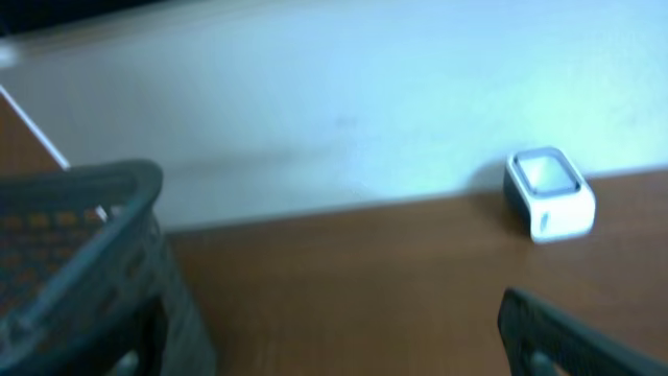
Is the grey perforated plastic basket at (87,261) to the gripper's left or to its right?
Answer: Left.
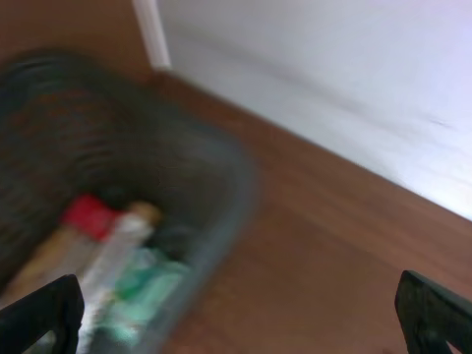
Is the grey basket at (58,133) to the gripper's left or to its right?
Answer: Left.
